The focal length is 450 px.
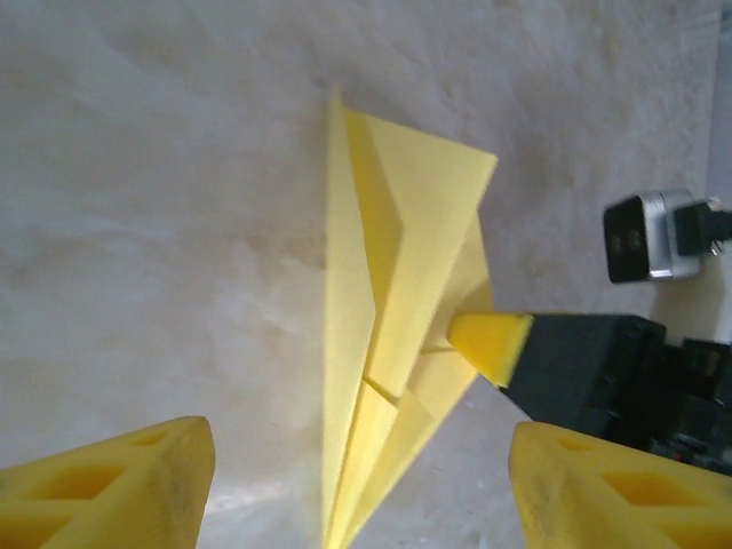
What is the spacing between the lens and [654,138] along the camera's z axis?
462 millimetres

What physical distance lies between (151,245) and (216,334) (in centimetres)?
4.0

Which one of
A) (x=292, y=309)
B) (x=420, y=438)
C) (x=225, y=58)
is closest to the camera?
(x=225, y=58)

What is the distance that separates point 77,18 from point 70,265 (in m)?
0.075

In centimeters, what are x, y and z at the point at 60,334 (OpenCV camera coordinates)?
(-9.2, 1.7, 13.7)

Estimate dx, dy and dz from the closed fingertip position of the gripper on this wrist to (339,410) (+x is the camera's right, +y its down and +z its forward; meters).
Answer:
(-0.009, 0.022, 0.099)

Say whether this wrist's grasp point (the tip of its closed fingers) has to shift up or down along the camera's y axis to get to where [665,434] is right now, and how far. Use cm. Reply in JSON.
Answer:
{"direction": "down", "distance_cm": 2.2}

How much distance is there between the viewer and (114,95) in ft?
0.471

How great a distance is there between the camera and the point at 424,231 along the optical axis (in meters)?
0.167

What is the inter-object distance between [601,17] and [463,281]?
0.990 ft

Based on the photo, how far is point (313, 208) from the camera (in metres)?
0.195

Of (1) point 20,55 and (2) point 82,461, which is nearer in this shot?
(2) point 82,461

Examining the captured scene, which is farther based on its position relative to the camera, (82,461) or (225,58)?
(225,58)

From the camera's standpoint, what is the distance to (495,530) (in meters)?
0.300

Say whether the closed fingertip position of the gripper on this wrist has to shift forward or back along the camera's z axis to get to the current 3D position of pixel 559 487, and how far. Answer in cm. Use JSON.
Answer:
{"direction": "back", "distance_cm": 2.1}

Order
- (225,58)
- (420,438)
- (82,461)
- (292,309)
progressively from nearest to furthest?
(82,461) < (225,58) < (292,309) < (420,438)

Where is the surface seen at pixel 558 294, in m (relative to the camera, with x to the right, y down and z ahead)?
(0.153, 0.012, 0.342)

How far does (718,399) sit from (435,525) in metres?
0.165

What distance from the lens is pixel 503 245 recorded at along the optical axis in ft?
0.950

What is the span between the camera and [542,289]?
0.326 m

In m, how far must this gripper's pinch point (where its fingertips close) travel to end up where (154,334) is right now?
0.095

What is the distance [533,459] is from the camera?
83mm

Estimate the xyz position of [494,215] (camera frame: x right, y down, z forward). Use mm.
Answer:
(85, -39, 282)

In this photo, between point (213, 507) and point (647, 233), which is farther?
point (647, 233)

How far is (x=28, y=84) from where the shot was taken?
0.129 meters

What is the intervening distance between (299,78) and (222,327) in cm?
10.7

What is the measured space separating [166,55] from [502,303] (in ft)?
0.761
